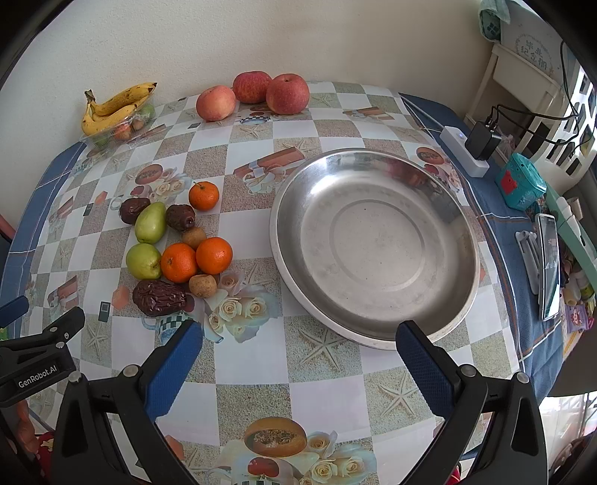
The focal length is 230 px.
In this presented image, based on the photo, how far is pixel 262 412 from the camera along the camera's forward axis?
161mm

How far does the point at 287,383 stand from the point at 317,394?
0.091 ft

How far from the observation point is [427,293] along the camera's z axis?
21.2 cm

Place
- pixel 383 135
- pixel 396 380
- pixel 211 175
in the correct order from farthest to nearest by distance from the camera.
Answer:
pixel 383 135 → pixel 211 175 → pixel 396 380

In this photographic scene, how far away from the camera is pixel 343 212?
25.3 centimetres

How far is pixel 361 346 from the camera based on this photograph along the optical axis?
19.1 cm

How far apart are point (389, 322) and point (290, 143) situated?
10.20 inches

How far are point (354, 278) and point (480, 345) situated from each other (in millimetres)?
174

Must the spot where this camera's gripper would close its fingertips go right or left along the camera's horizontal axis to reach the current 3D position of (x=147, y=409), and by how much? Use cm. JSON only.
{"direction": "left", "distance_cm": 5.1}

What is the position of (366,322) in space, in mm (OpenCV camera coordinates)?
(62, 59, 195)

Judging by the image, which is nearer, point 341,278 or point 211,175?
point 341,278

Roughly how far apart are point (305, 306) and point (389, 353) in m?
0.10

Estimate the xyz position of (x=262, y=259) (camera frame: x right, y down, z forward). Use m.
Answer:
(-0.035, 0.003, 0.227)

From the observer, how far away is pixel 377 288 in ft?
0.70

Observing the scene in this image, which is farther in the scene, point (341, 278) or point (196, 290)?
point (341, 278)

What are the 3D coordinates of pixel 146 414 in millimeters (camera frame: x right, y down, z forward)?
(-44, 46, 44)

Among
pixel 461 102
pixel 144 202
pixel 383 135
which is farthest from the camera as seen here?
pixel 461 102

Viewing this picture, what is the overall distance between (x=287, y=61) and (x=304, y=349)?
536mm

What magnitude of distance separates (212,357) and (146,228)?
0.493 feet

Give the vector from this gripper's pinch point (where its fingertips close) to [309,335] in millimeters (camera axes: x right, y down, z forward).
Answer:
(9, 33, 66)

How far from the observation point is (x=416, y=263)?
0.744 ft

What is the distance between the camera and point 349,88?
385 mm

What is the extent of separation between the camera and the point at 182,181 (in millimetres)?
273

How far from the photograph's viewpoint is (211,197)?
236 millimetres

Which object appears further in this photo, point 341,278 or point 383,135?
point 383,135

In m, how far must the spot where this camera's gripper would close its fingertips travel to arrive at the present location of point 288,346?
0.07

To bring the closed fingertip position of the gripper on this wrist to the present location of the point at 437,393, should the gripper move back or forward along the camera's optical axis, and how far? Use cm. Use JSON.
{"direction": "back", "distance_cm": 6.7}
